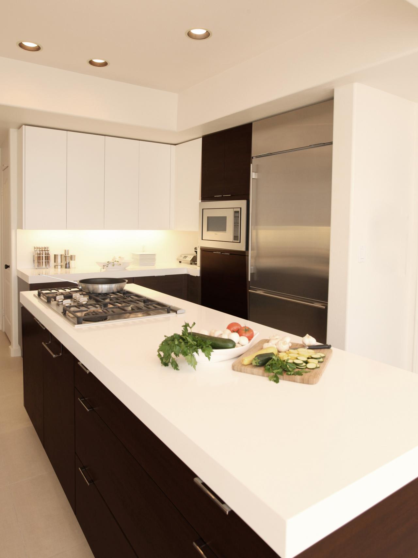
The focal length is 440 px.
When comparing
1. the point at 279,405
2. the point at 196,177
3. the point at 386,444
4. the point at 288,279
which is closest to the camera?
the point at 386,444

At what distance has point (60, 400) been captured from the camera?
2.22 meters

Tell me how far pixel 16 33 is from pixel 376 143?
8.55 feet

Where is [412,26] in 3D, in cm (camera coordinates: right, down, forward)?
(110, -136, 236)

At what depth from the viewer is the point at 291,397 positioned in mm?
1269

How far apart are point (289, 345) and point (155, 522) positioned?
0.71 meters

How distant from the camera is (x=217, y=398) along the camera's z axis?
1.25 meters

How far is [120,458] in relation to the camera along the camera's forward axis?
1516 mm

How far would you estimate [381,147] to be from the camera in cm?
311

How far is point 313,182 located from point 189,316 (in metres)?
1.60

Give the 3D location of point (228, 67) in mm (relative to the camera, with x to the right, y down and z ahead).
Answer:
(163, -1744, 3609)

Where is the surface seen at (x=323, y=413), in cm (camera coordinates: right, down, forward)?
(30, 36, 116)

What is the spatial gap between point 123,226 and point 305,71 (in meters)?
2.63

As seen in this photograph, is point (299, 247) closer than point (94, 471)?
No

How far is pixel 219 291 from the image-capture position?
177 inches

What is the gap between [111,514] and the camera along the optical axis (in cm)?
158

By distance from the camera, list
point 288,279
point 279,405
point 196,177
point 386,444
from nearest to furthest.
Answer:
1. point 386,444
2. point 279,405
3. point 288,279
4. point 196,177

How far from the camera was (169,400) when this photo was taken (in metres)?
1.23

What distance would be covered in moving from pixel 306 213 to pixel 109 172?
234 cm

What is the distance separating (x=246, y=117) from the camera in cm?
376

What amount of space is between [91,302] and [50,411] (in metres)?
0.63

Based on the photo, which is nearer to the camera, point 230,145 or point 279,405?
point 279,405

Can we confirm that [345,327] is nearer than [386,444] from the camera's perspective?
No
